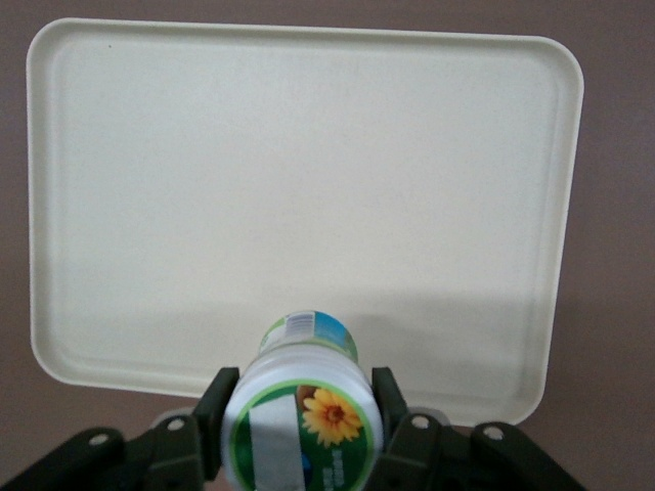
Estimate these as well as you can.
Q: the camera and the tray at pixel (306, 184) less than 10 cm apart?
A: Nope.
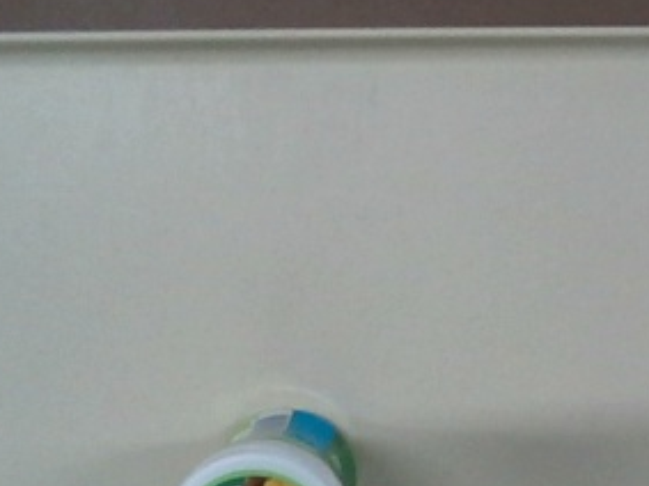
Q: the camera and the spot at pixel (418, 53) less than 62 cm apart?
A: Yep.
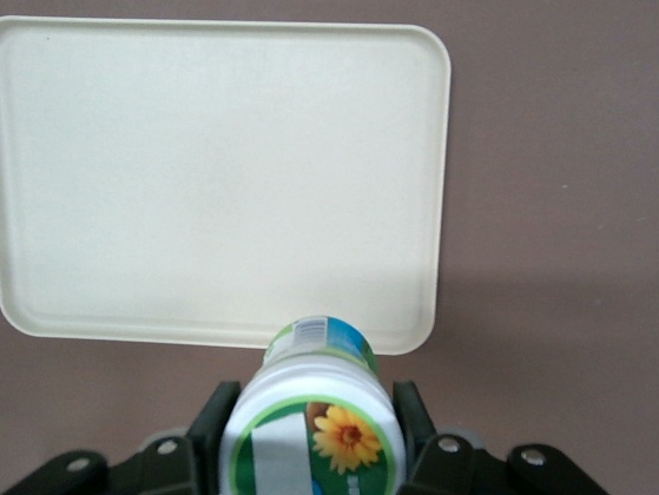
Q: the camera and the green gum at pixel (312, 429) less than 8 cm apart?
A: Nope.
